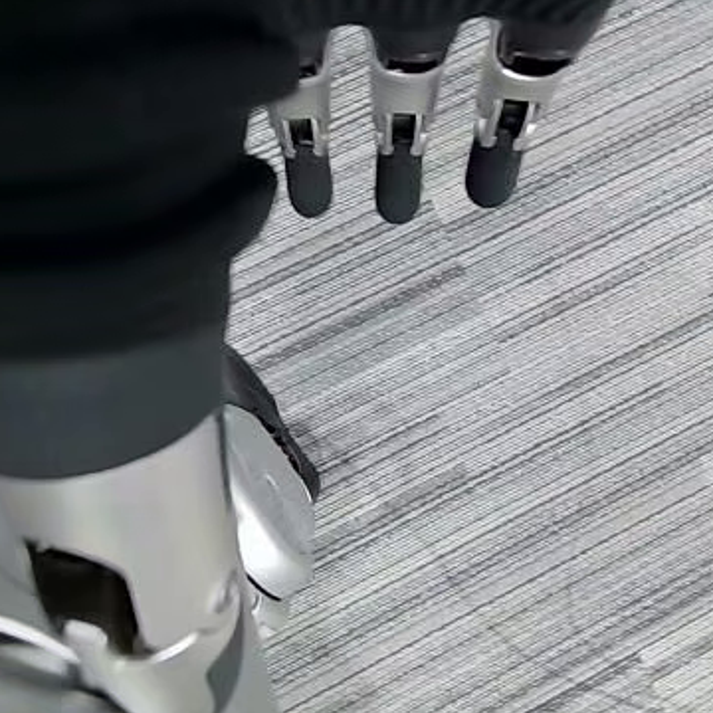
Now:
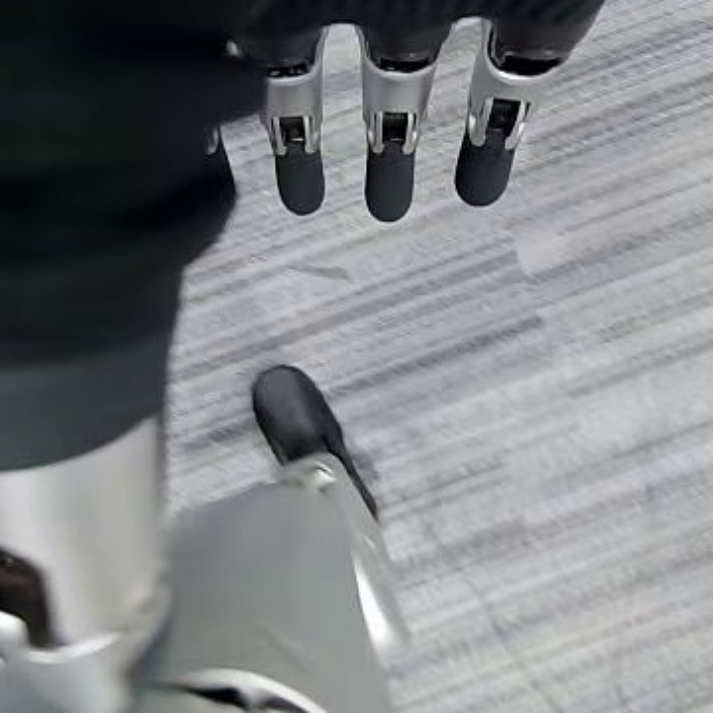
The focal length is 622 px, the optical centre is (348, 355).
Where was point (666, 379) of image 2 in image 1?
[587, 314]
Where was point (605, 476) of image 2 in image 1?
[538, 416]
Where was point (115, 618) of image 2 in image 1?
moved
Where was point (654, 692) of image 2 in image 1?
[604, 619]
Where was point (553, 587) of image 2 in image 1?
[499, 530]
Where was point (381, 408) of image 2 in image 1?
[312, 374]
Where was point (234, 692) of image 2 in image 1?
moved
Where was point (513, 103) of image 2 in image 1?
on the gripper
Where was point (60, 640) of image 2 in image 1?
moved
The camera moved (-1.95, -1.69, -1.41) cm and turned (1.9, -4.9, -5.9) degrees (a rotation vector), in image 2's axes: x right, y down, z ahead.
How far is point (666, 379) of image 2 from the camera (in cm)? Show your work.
In image 1: (587, 314)
Lens distortion: small
Corrected for the turn = (587, 314) rotated by (-1.9, 4.9, 5.9) degrees = (652, 362)
Parallax in y = 362 - 379 = -17 px
Pixels from centre = 362 - 355 = 7 px
Depth = (focal length · move down - pixels from centre · move ahead) / parallax = (622 · (-1.69) - 7 · (-1.41)) / (-17) = (-1051.18 - (-9.87)) / (-17) = -1041.31 / (-17) = 61.3 cm
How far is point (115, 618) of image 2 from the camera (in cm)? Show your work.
In image 1: it moved, so can't triangulate
Estimated depth ≈ 11.3 cm
